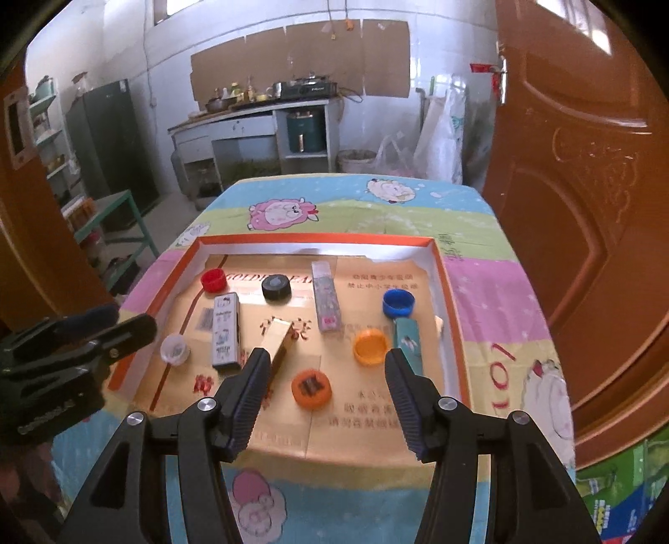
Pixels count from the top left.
Operator: Would pushing the red cap at (214, 282) to the right, as seen from the camera, move it toward the blue cap at (398, 301)?
Robot: Yes.
Operator: Does moving the red cap at (214, 282) to the image centre require increasing its x-coordinate?
Robot: Yes.
Operator: From the camera's view, would pushing the blue cap at (398, 301) on its right side make it slide toward the black cap at (275, 286)?
Robot: Yes.
